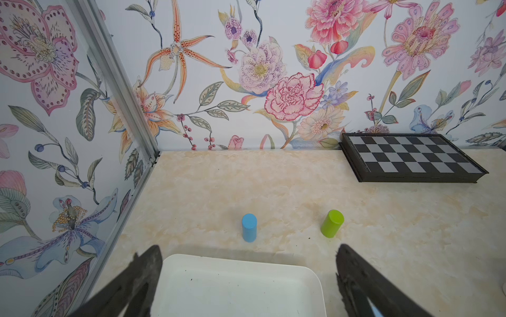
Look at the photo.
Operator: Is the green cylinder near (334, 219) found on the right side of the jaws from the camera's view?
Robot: yes
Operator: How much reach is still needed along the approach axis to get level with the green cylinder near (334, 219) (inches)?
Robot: 7.5 inches
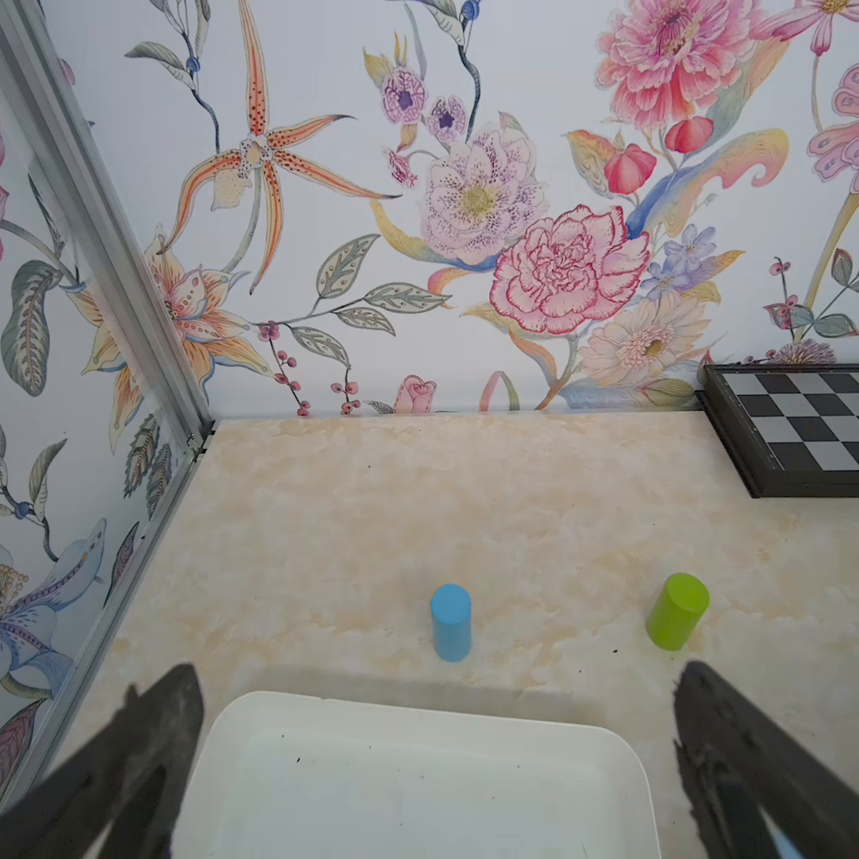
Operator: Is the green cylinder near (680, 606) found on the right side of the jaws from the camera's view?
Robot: yes
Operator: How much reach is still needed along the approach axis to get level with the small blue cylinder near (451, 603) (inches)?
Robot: 7.5 inches
